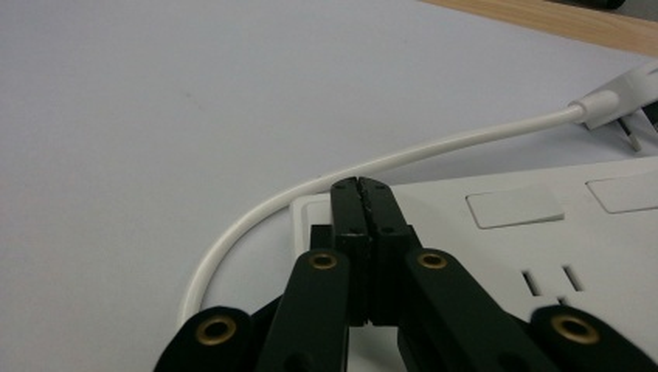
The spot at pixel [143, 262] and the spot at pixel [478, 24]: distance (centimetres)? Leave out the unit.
25
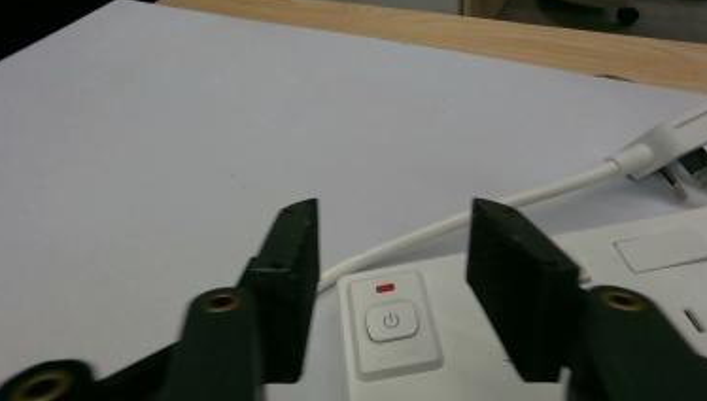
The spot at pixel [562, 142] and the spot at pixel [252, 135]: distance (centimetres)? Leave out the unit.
19
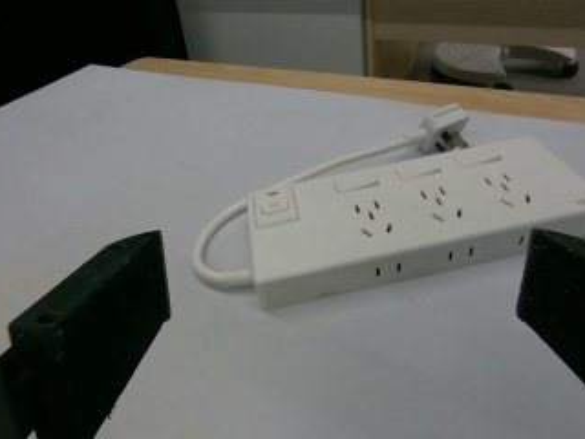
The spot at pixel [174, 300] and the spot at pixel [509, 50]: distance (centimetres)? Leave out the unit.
207
